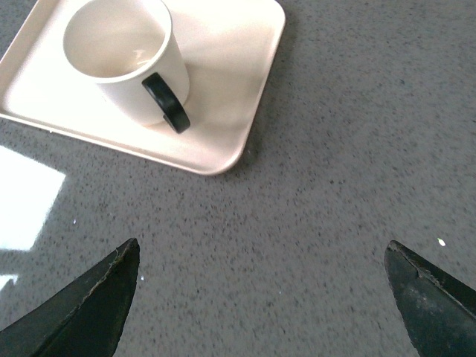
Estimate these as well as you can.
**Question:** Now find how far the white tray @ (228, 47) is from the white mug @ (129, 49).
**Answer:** approximately 10.7cm

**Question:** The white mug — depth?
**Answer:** approximately 30.0cm

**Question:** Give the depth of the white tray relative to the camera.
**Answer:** approximately 33.5cm

